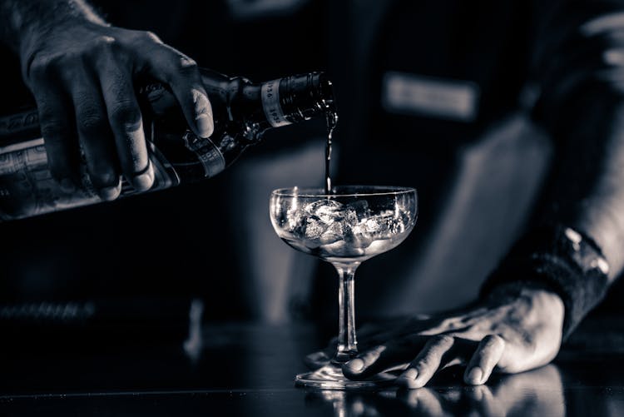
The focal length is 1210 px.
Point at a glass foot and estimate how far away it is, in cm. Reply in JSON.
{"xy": [339, 379], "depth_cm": 79.0}
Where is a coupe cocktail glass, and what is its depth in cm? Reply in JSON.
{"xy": [346, 249], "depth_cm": 78.7}
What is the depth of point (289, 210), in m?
0.794
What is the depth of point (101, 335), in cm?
99.6
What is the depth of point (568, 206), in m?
1.023
